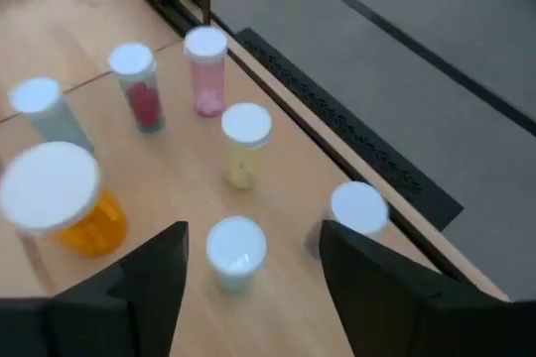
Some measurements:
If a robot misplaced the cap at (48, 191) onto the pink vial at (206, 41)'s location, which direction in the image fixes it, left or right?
Left
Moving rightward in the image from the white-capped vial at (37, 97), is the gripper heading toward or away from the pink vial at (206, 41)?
Toward
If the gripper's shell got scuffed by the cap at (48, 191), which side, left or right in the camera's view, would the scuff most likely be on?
Left
